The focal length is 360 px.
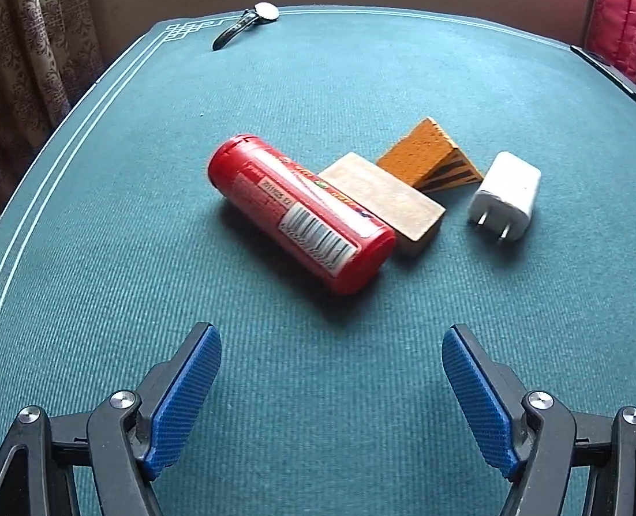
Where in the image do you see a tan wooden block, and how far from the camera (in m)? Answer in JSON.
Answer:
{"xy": [384, 202], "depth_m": 0.157}

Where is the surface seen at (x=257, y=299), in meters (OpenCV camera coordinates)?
(-0.025, 0.017, 0.146)

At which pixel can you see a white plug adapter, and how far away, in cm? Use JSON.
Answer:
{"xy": [505, 196], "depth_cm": 14.8}

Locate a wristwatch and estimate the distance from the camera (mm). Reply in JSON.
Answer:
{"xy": [245, 21], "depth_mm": 313}

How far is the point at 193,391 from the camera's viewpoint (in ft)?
0.313

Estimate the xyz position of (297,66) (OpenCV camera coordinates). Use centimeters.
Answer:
(-1.8, -16.2, 27.1)

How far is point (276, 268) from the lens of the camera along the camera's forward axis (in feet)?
0.506

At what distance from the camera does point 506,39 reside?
1.161ft

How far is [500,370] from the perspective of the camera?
0.087 metres

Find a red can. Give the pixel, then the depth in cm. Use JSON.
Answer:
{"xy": [300, 213], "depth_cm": 13.6}

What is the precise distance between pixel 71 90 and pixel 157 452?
74.6 cm

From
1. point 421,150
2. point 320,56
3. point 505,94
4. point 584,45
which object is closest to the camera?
point 421,150

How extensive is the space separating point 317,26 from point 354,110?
7.73 inches

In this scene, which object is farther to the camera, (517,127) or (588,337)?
(517,127)

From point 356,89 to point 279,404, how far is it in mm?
222

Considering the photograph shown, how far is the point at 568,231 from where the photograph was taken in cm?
16.5

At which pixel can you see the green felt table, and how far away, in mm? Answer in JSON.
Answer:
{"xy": [271, 418], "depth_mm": 118}

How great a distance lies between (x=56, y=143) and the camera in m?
0.221

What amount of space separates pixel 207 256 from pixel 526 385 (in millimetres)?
149

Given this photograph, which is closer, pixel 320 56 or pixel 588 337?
pixel 588 337

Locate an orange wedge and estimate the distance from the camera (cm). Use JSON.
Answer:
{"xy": [430, 155], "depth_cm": 16.7}

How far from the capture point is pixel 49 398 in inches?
4.49

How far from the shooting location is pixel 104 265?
0.154 metres
